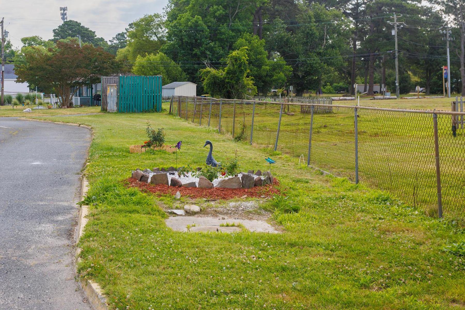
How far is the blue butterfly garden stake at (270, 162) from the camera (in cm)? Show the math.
Opposite edges: (265, 158), (270, 170)
Real span ≈ 26.9 cm
Apparent span = √((270 - 265)² + (170 - 158)²) = 13 px
Focal length ≈ 460 px
Depth = focal length · real span / apparent span = 460 · 26.9 / 13 = 951.8 cm
